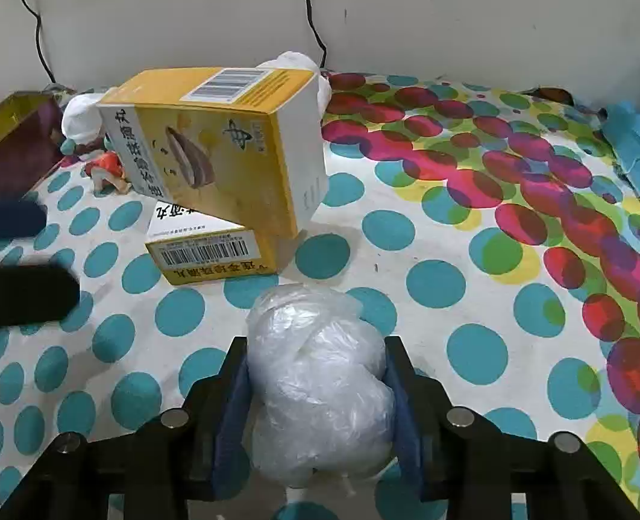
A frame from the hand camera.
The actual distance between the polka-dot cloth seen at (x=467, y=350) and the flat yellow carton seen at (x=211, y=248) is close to 105 mm.
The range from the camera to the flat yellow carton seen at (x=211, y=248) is 142 mm.
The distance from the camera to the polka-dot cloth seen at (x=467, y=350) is 124 mm.
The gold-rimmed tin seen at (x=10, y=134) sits 203 mm from the camera.
